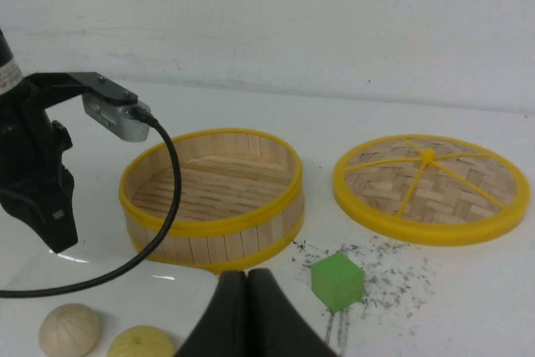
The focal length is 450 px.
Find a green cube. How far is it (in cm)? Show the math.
Location: (335, 273)
Edge pixels: (326, 257), (349, 305)
Size in the image = sqrt((349 - 326)^2 + (305 - 257)^2) = 53 px
Actual size: about 4.7 cm
Depth = focal length * actual size / size in the image = 450 * 4.7 / 53 = 39.9 cm
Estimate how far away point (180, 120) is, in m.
0.81
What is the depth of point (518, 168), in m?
0.57
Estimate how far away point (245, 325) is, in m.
0.09
